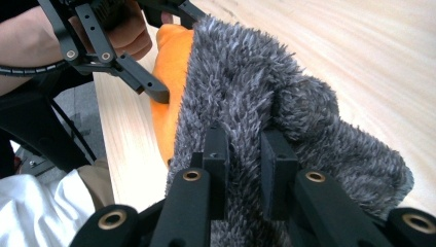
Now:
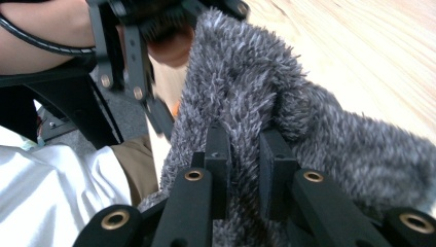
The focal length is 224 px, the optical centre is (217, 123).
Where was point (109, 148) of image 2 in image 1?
[75, 171]
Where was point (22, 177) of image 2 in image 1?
out of view
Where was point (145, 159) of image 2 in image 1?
hidden
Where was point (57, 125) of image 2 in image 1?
[37, 163]
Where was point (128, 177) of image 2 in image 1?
[93, 196]
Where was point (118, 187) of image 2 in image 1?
[83, 208]
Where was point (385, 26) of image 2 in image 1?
[324, 12]
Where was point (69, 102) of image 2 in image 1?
[30, 129]
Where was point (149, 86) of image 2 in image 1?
moved
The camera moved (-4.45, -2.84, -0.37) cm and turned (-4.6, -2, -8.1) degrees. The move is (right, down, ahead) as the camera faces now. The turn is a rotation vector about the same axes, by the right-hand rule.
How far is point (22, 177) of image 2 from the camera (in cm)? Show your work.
Match in image 1: out of view, so can't triangulate
Estimated depth ≈ 28.6 cm
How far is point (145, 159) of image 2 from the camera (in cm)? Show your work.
Match in image 1: hidden, so can't triangulate
Estimated depth ≈ 37.5 cm
